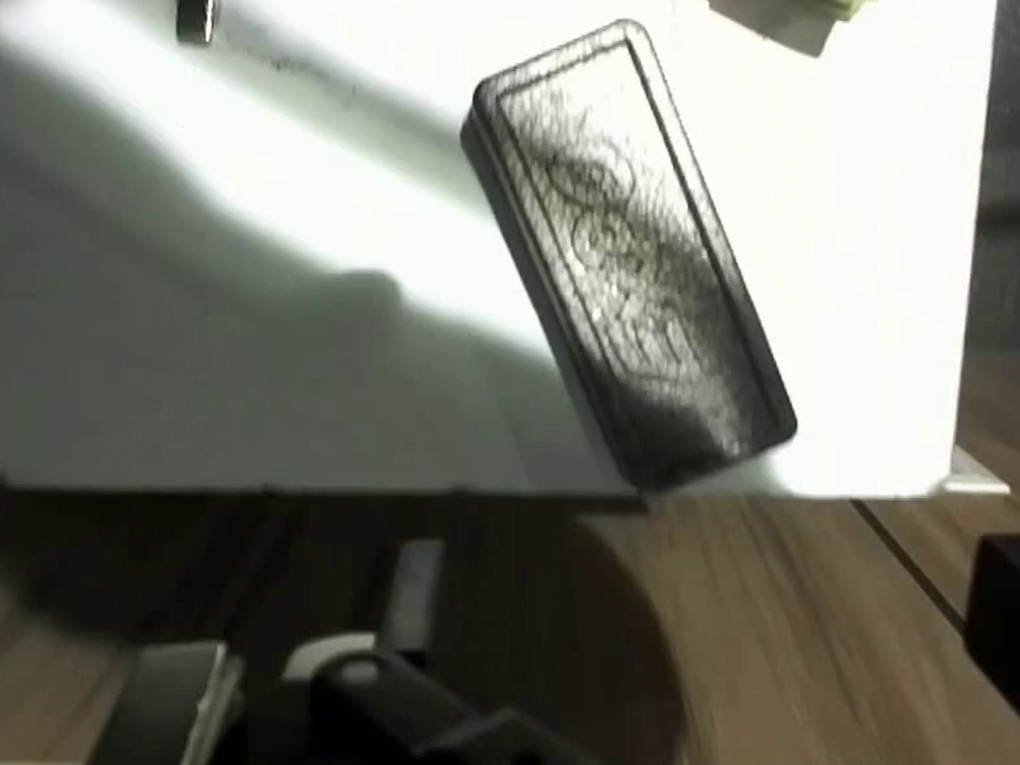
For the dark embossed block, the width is 59 mm.
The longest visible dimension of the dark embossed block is 130 mm.
